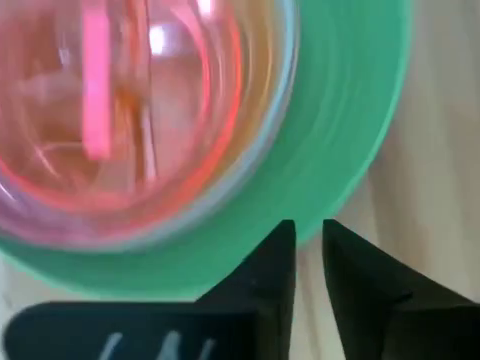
Pointing the fingers straight at the green plate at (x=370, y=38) calls for a shift of 4 cm right and 7 cm up.
To be level with the green plate, the gripper must still advance 8 cm.
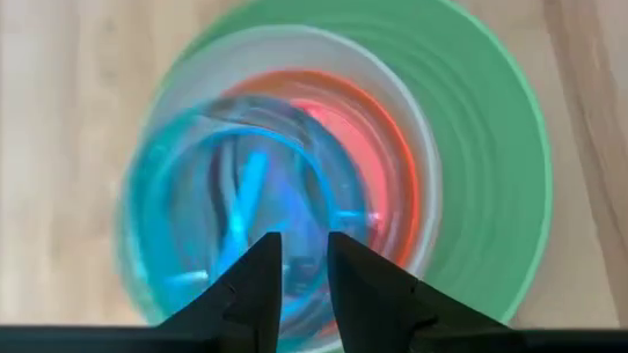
Pointing the fingers straight at the green plate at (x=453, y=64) calls for a shift of 9 cm right and 5 cm up.
To be level with the green plate, the gripper must still advance 13 cm.
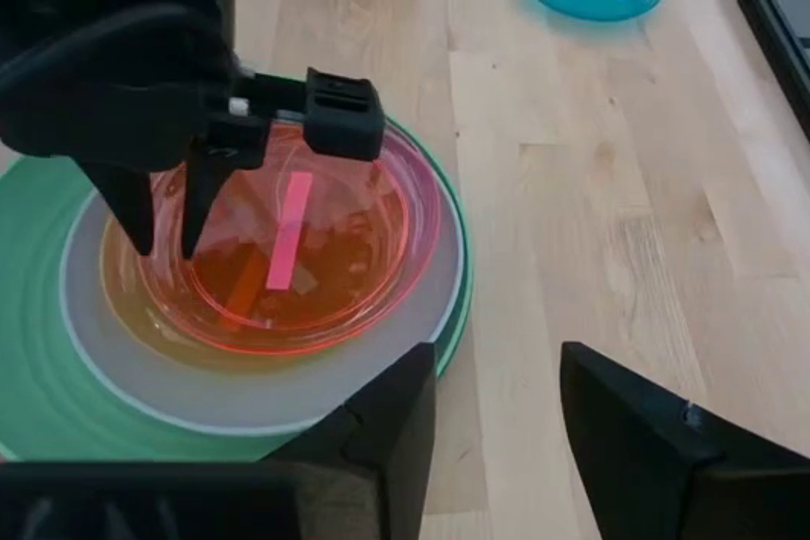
Pointing the fingers straight at the light green plate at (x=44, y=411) calls for a shift of 20 cm left and 8 cm down.
To be level with the light green plate, the gripper must still advance 9 cm.
